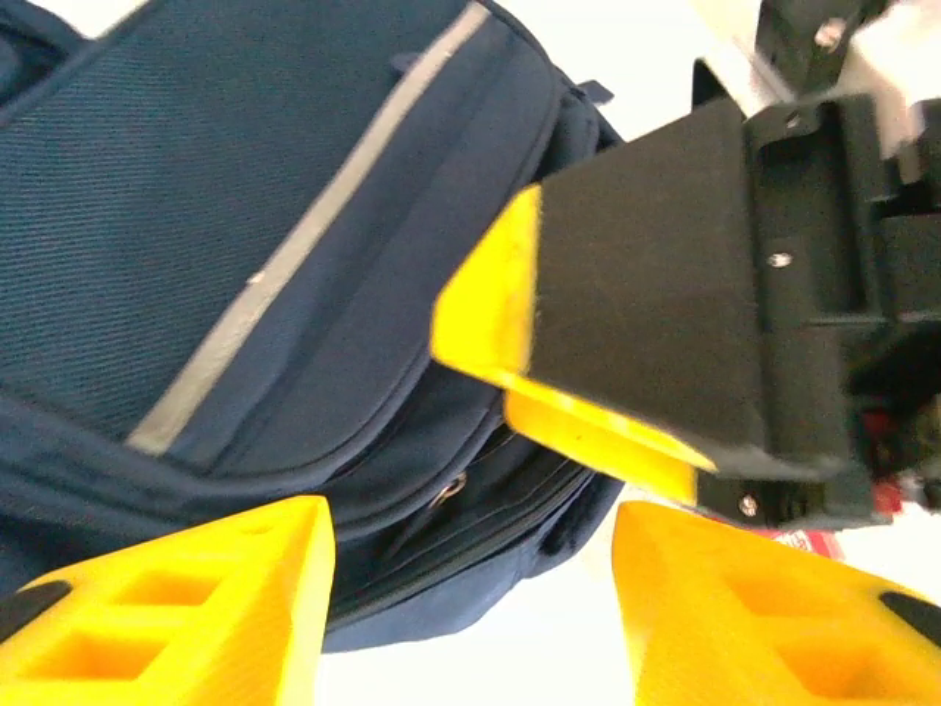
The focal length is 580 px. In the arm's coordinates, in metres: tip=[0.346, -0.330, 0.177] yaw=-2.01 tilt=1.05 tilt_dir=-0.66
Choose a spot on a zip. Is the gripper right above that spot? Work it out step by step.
Zip: pixel (456, 484)
Going straight down, the gripper lands at: (356, 588)
Gap right in the image ≈ 0.030 m
Gap up in the image ≈ 0.035 m
Image right, in the arm's axes = (cos(yaw), sin(yaw)) = (cos(-2.01), sin(-2.01)) = (-0.425, -0.905)
Image up, in the arm's axes = (-sin(yaw), cos(yaw)) = (0.905, -0.425)
Move = gap right * image right + gap up * image up = 0.030 * (-0.425, -0.905) + 0.035 * (0.905, -0.425) = (0.019, -0.042) m
Target = tip + move = (0.346, -0.330) + (0.019, -0.042) = (0.365, -0.372) m
Distance to move = sqrt(0.019^2 + (-0.042)^2) = 0.046 m
Lined up (within 0.02 m)? 0.046 >= 0.02, so no
